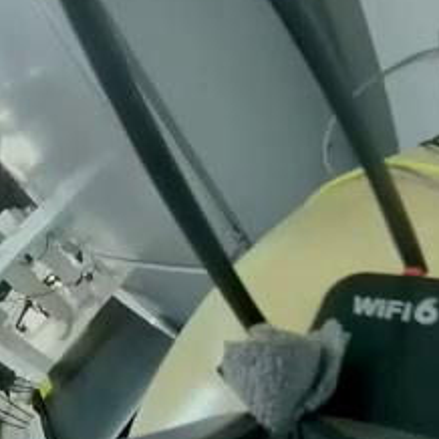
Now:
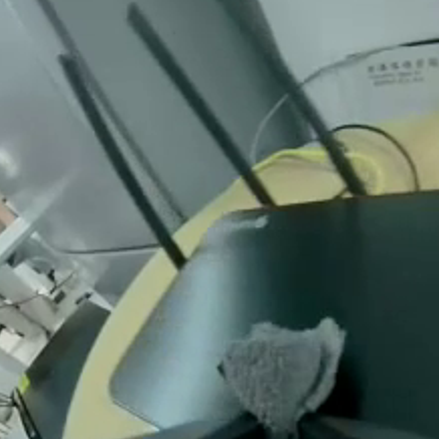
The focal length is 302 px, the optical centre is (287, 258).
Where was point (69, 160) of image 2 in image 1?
[98, 152]
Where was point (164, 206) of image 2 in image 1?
[221, 222]
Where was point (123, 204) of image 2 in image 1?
[169, 213]
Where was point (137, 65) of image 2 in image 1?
[190, 31]
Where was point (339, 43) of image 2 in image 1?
out of view
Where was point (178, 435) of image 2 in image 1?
on the gripper
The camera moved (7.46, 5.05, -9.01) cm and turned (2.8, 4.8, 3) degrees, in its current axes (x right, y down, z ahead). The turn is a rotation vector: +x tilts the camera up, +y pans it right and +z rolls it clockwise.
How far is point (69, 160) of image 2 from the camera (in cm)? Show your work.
In image 1: (98, 152)
Lens distortion: too large to triangulate
Depth by eye ≈ 36.8 cm
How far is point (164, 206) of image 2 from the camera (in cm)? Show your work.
In image 1: (221, 222)
Lens distortion: too large to triangulate
Depth by eye ≈ 42.6 cm
